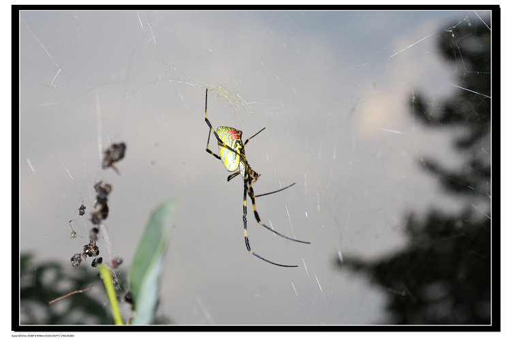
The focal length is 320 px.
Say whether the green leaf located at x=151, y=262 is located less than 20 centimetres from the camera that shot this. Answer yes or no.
Yes.
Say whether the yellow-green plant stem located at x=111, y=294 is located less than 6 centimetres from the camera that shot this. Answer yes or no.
No.
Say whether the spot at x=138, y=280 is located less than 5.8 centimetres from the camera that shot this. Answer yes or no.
No.
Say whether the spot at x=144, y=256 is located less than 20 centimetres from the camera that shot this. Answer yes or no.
Yes.
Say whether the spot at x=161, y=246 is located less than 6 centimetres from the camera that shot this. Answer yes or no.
No.
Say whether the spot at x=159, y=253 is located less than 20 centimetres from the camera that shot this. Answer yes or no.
Yes.
